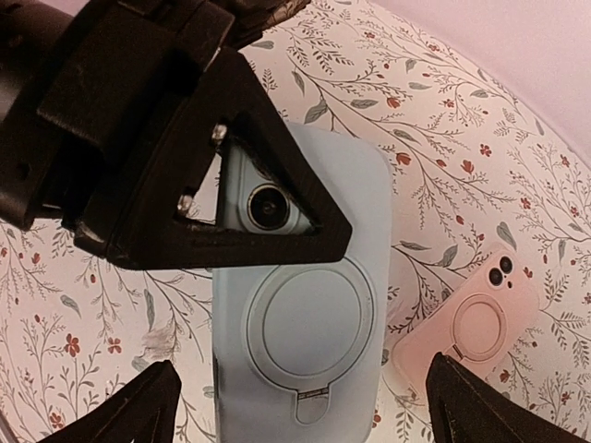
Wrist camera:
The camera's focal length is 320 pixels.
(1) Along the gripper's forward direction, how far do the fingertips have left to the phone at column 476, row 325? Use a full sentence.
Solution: In the pointing direction, the distance still to close between the jaws and the phone at column 476, row 325 is 3.9 in.
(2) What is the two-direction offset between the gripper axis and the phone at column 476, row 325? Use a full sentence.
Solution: The alignment correction needed for the phone at column 476, row 325 in the tool frame is 5.8 in to the right and 3.4 in down.
